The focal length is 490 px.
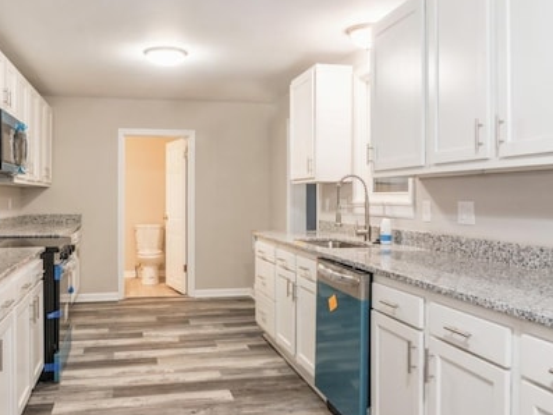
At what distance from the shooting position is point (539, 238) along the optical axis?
7.14ft

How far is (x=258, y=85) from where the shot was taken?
206 inches

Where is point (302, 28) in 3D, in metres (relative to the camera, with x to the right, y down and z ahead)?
(0.18, -1.26, 3.49)

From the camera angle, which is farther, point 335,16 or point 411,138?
point 335,16

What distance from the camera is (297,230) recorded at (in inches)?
203

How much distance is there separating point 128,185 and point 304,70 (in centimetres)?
388

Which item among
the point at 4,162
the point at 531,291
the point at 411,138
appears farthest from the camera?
the point at 4,162

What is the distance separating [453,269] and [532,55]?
2.99ft

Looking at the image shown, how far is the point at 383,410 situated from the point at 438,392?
1.50 feet

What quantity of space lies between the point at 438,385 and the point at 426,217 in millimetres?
1339

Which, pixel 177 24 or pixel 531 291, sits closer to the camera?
pixel 531 291

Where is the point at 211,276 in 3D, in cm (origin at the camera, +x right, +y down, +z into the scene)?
(-82, 85, 599)

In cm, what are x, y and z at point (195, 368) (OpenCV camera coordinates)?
(-59, 117, 352)

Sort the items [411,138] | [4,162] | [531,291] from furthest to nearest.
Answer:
[4,162]
[411,138]
[531,291]

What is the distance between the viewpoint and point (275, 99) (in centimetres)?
600

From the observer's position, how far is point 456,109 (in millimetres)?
2256

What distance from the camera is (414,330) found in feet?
6.53

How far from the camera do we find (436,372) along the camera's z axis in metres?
1.87

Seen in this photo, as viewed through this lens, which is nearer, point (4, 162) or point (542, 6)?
point (542, 6)

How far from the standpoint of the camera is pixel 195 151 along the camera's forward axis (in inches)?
234

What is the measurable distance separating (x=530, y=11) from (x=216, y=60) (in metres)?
2.84

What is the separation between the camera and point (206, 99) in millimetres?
5859

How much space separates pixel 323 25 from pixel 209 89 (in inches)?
85.9
